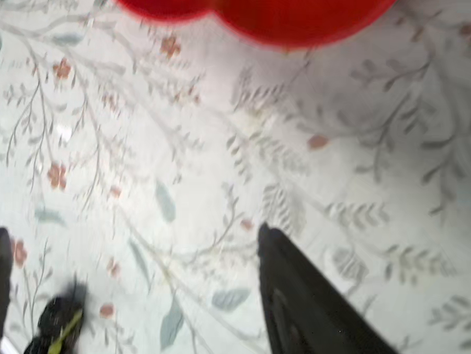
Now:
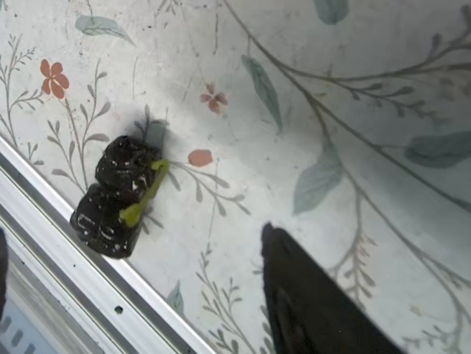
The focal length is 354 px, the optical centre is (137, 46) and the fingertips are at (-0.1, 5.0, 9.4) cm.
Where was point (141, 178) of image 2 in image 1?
[65, 325]
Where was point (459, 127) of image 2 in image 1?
[233, 285]
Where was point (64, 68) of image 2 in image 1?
[25, 244]
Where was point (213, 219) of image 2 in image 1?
out of view
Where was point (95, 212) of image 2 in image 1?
out of view
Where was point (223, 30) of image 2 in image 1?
[117, 223]
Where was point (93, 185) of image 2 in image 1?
[36, 335]
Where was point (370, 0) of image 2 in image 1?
[185, 210]
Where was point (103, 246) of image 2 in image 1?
out of view
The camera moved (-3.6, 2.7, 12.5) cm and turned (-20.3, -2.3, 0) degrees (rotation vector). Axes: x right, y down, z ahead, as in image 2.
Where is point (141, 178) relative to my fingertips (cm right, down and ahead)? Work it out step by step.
Match in image 1: (65, 325)
Lens distortion: small
Without the rotation = (65, 325) rotated by (20.3, 2.3, 0) degrees = (91, 160)
Shift in x = 91 − 141 = -50 px
Pixels from centre = 91 − 137 = -46 px
Depth = (focal length × move right − pixels from centre × move ahead) / shift = (354 × (-3.6) − (-46) × 12.5) / (-50) = (-1274.4 − (-575)) / (-50) = -699.4 / (-50) = 14.0 cm
Right of the camera ≈ 0.2 cm
Down from the camera ≈ 4.9 cm
Offset = (right, down, depth) − fingertips = (0.2, 4.9, 14.0) − (-0.1, 5.0, 9.4) = (0.3, -0.1, 4.6) cm
If I closed now, would that point be between the fingertips? no
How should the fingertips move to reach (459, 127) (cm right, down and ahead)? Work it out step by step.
Match in image 1: (233, 285)
Lens distortion: small
Without the rotation = (233, 285) rotated by (20.3, 2.3, 0) degrees = (233, 134)
Shift in x = 233 − 459 = -226 px
Pixels from centre = 233 − 137 = 96 px
Depth = (focal length × move right − pixels from centre × move ahead) / shift = (354 × (-3.6) − 96 × 12.5) / (-226) = (-1274.4 − 1200) / (-226) = -2474.4 / (-226) = 10.9 cm
Right of the camera ≈ 10.0 cm
Down from the camera ≈ 2.3 cm
Offset = (right, down, depth) − fingertips = (10.0, 2.3, 10.9) − (-0.1, 5.0, 9.4) = (10.1, -2.7, 1.5) cm
If I closed now, would that point be between the fingertips? no
